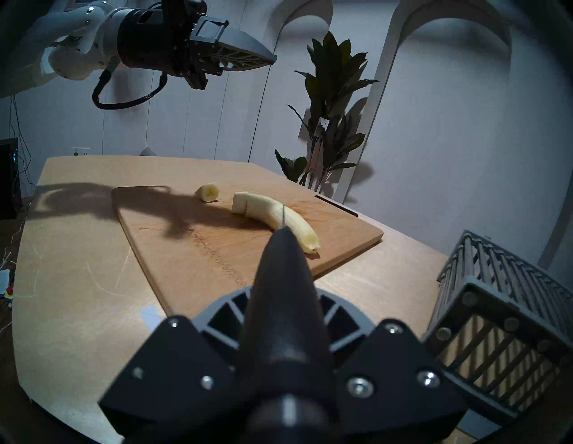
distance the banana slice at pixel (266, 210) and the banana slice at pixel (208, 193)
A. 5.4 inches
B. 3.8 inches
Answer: B
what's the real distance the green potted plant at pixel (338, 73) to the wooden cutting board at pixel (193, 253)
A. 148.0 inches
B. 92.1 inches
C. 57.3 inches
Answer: C
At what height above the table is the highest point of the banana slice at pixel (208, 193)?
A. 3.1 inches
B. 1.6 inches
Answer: B
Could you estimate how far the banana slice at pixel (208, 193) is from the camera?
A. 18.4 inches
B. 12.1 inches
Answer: B
